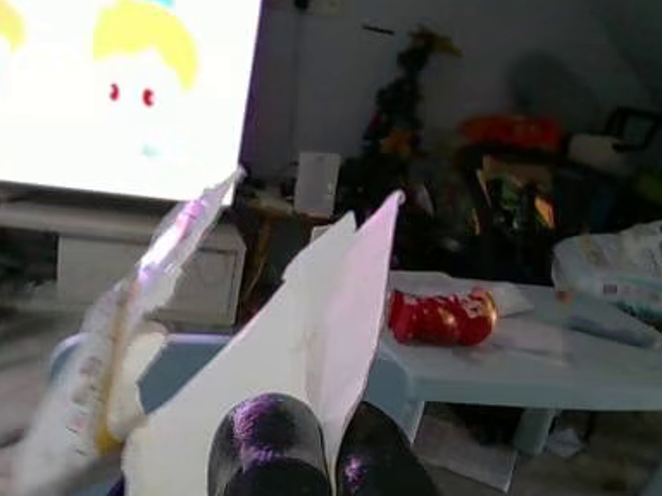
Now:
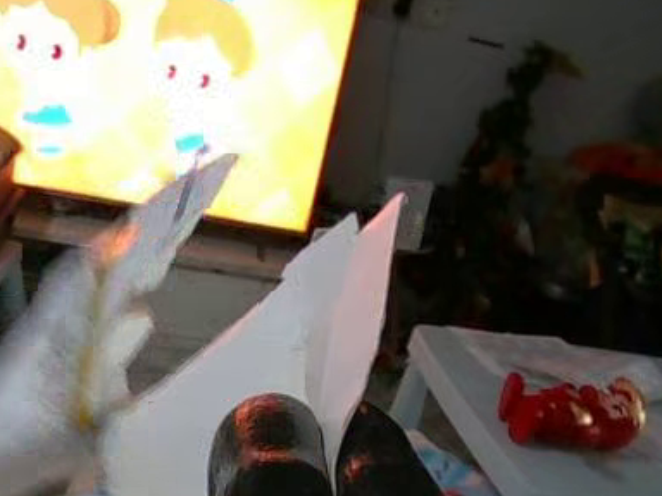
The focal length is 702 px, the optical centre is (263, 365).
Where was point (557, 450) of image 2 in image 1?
[431, 346]
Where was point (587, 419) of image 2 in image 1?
[450, 319]
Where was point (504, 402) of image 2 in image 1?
[390, 313]
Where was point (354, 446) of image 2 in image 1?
on the gripper
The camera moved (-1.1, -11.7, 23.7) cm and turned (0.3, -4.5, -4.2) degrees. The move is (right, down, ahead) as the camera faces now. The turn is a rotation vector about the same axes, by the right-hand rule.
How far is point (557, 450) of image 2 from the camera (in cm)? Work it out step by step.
Match in image 1: (431, 346)
Lens distortion: small
Corrected for the turn = (431, 346) rotated by (-0.3, 4.5, 4.2) degrees = (491, 364)
Parallax in y = 364 − 450 = -86 px
Pixels from centre = 364 − 365 = -1 px
Depth = (focal length × move down − pixels from centre × move ahead) ÷ parallax = (702 × (-11.7) − (-1) × 23.7) ÷ (-86) = (-8213.4 − (-23.7)) ÷ (-86) = -8189.7 ÷ (-86) = 95.2 cm
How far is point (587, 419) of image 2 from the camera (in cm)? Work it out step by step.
Match in image 1: (450, 319)
Lens distortion: small
Corrected for the turn = (450, 319) rotated by (-0.3, 4.5, 4.2) degrees = (513, 338)
Parallax in y = 338 − 419 = -81 px
Pixels from centre = 338 − 365 = -27 px
Depth = (focal length × move down − pixels from centre × move ahead) ÷ parallax = (702 × (-11.7) − (-27) × 23.7) ÷ (-81) = (-8213.4 − (-639.9)) ÷ (-81) = -7573.5 ÷ (-81) = 93.5 cm
